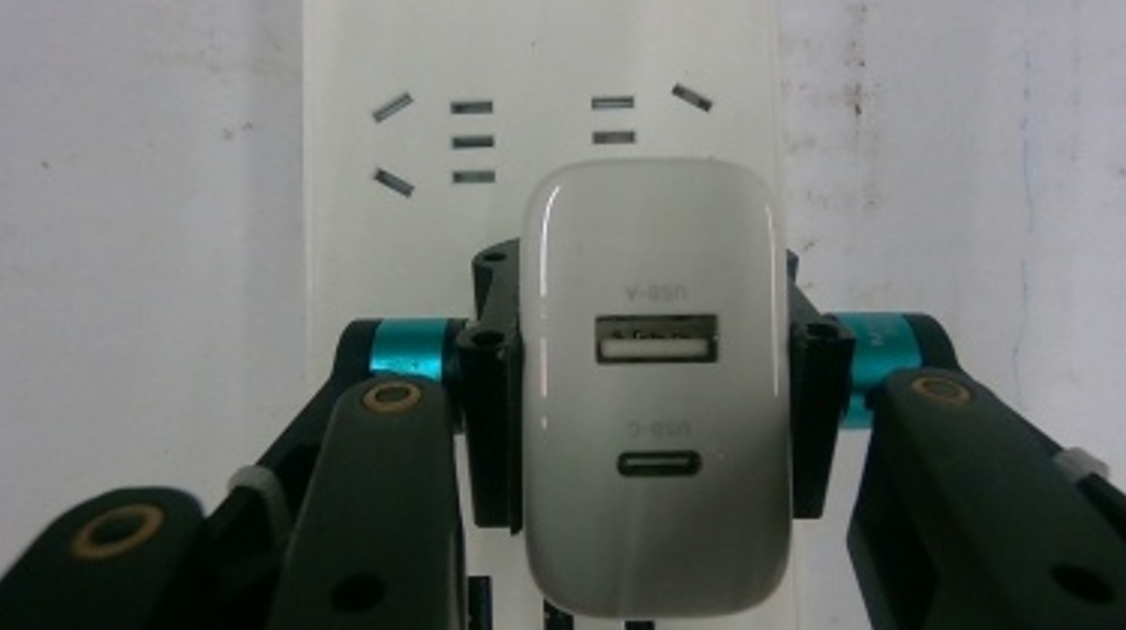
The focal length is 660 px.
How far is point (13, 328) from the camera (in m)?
0.145
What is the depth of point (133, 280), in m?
0.145
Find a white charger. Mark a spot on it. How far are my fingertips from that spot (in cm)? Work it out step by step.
Where the fingertips would meet: pixel (628, 366), depth ≈ 11.2 cm
White charger: pixel (656, 406), depth ≈ 8.0 cm
Ahead = object depth - fingertip depth = 8.0 - 11.2 = -3.2 cm
Right of the fingertips ≈ 0.1 cm
Down from the fingertips ≈ 0.3 cm
Distance = √(ahead² + right² + down²) = √((-3.2)² + 0.1² + 0.3²) = 3.2 cm
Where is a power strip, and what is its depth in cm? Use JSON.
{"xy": [541, 46], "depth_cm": 11.7}
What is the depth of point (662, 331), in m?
0.081
